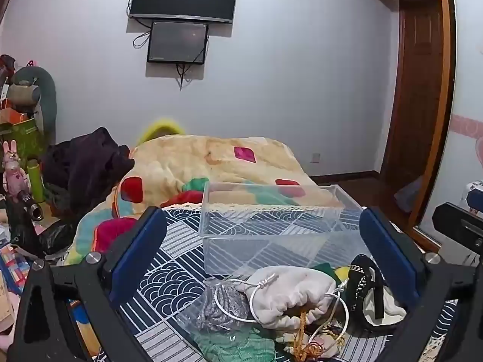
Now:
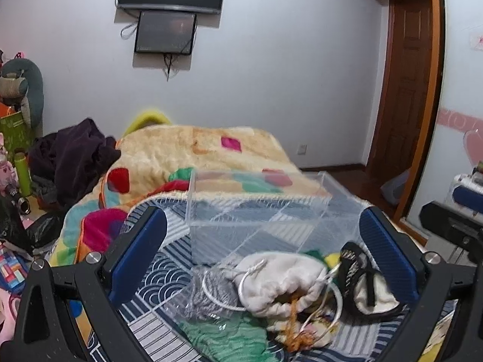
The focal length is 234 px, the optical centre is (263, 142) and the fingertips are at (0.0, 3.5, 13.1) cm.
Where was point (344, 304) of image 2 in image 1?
[352, 316]
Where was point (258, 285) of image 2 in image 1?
[269, 299]
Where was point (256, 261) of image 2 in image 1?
[268, 275]
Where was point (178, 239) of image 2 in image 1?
[192, 250]
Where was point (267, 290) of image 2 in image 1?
[277, 304]
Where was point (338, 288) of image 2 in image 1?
[347, 301]
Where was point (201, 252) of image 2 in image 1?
[214, 264]
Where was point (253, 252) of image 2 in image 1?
[265, 265]
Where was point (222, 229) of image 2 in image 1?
[235, 242]
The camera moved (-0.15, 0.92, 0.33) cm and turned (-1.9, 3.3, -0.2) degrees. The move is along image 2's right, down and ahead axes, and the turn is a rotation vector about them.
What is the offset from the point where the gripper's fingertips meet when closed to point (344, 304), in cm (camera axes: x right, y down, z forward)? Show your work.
Match in image 1: (352, 316)
Lens distortion: too large to triangulate
Depth: about 19.0 cm
Right of the camera: about 8.5 cm
Down from the camera: about 17.0 cm
From the fingertips = (right, down, depth) - fingertips = (8.5, 17.0, 19.0) - (0.0, 3.5, 13.1) = (8.5, 13.5, 5.9) cm
Would the fingertips close on that exact spot? no
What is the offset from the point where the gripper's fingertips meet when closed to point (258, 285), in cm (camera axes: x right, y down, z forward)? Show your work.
Match in image 1: (269, 299)
Lens distortion: too large to triangulate
Depth: about 18.6 cm
Right of the camera: about -0.4 cm
Down from the camera: about 13.2 cm
From the fingertips = (right, down, depth) - fingertips = (-0.4, 13.2, 18.6) - (0.0, 3.5, 13.1) = (-0.4, 9.7, 5.5) cm
Would the fingertips close on that exact spot? no
